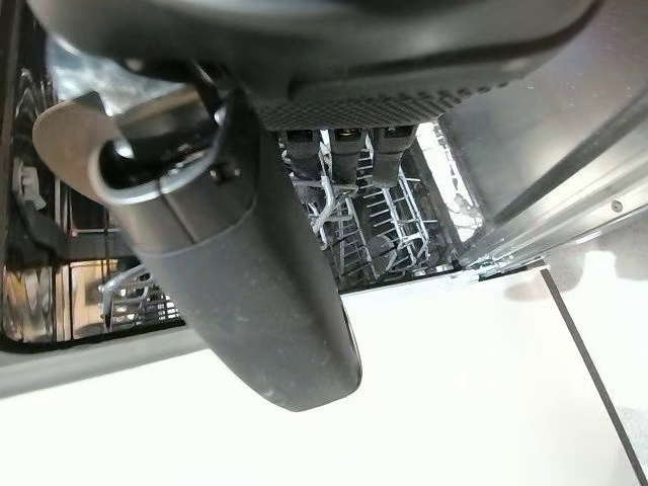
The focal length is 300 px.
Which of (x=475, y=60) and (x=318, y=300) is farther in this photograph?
(x=318, y=300)

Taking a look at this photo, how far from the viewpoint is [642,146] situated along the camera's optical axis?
0.21 meters

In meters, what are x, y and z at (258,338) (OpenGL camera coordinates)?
(-0.016, -0.021, -0.075)

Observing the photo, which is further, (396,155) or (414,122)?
(396,155)

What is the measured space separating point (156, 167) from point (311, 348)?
5.5 centimetres

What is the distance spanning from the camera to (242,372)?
83 mm

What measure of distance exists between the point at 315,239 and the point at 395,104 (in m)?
0.04

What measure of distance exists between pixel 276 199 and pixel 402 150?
102 mm

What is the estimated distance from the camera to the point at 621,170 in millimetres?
235

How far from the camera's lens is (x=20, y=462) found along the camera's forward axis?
135mm

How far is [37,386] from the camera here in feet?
0.49

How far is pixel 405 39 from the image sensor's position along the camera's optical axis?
0.05 m

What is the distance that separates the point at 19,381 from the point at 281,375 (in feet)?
0.49

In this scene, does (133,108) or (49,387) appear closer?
(133,108)

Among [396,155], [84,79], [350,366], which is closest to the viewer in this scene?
[84,79]

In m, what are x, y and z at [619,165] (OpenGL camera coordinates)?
(0.228, 0.067, -0.234)

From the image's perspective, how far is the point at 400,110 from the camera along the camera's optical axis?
75 mm

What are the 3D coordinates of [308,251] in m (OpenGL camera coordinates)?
(-0.004, 0.000, -0.074)

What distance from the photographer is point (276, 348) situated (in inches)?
3.06

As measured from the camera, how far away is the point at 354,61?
51 mm

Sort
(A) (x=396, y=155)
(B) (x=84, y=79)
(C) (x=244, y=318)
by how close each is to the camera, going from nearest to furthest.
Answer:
(B) (x=84, y=79)
(C) (x=244, y=318)
(A) (x=396, y=155)
